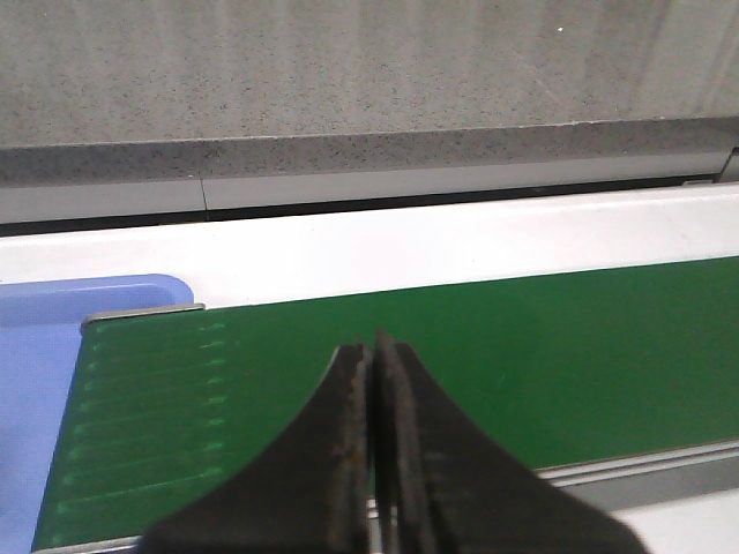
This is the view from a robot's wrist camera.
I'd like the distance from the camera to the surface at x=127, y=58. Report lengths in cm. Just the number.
54
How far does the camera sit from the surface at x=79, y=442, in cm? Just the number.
31
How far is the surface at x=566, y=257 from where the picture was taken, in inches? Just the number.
21
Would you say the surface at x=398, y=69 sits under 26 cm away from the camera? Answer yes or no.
No.
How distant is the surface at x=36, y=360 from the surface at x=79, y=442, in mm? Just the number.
150
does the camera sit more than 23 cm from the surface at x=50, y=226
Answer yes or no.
Yes.
